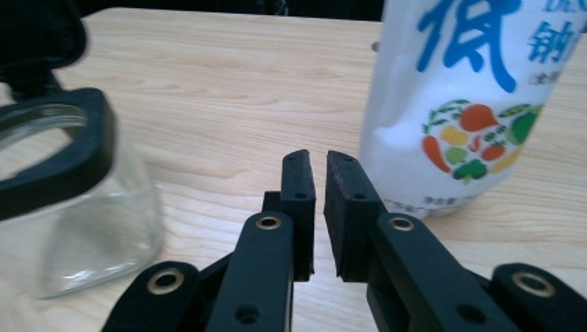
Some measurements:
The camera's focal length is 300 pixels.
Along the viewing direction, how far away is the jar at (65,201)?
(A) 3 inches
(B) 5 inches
B
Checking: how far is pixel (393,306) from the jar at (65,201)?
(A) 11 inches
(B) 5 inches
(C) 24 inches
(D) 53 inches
B
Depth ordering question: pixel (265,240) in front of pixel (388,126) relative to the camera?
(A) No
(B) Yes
B
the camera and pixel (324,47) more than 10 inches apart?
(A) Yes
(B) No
A
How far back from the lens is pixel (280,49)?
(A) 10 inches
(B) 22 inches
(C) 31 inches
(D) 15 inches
D
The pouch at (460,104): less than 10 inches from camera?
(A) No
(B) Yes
B
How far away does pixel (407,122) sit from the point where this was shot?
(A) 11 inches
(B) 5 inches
B
